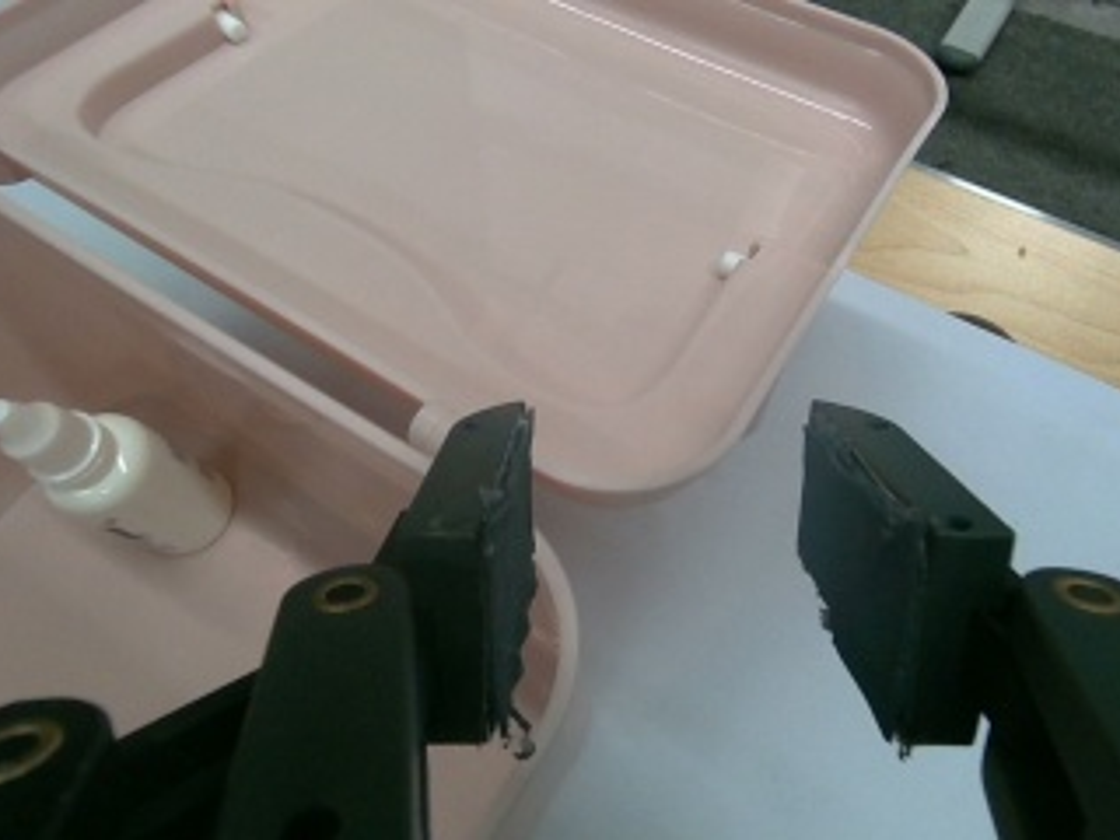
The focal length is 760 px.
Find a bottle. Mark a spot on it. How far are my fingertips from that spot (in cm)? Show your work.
Where the fingertips would meet: pixel (664, 463), depth ≈ 11.2 cm
Bottle: pixel (127, 474), depth ≈ 20.7 cm
Ahead = object depth − fingertip depth = 20.7 − 11.2 = 9.5 cm
Right of the fingertips ≈ -13.9 cm
Down from the fingertips ≈ 0.9 cm
Distance = √(ahead² + right² + down²) = √(9.5² + (-13.9)² + 0.9²) = 16.9 cm
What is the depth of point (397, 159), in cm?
20.3
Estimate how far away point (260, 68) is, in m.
0.219
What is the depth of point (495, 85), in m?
0.217
